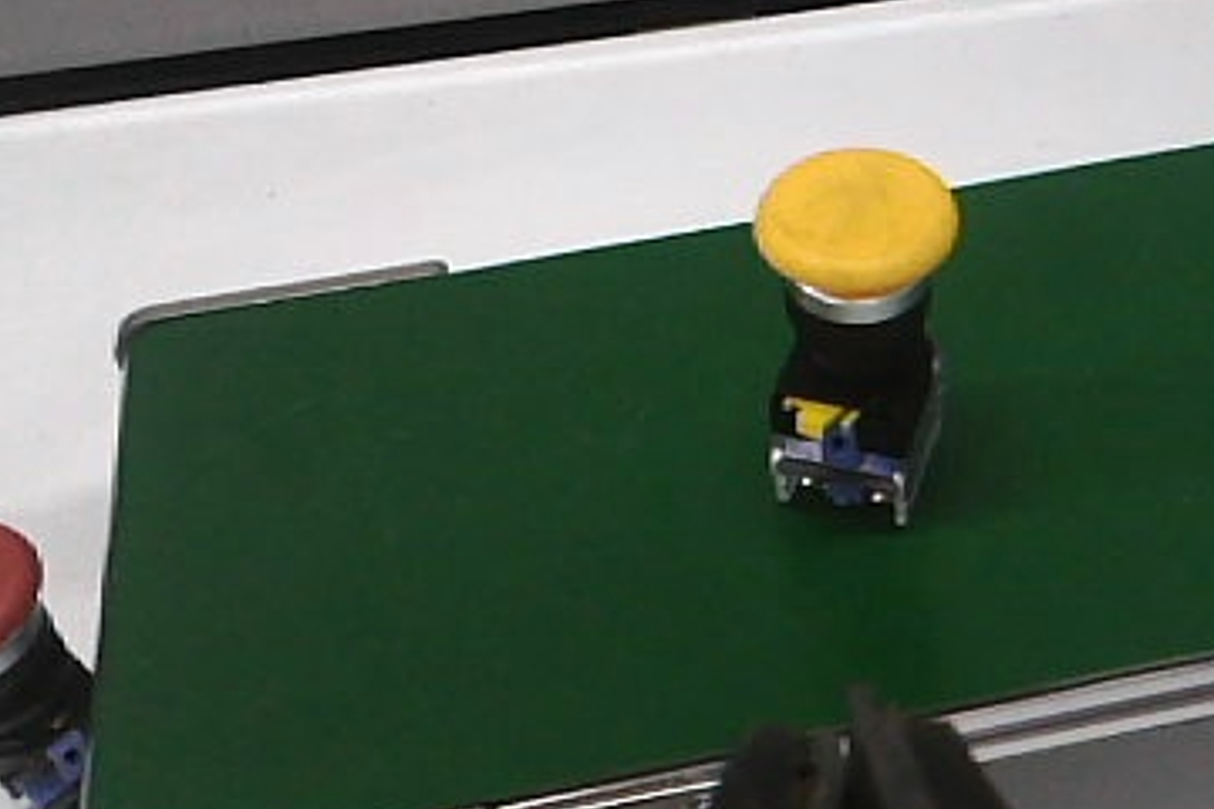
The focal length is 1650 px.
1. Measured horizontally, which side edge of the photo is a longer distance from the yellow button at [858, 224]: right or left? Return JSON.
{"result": "left"}
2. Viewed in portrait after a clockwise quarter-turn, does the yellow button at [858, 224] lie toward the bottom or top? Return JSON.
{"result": "bottom"}
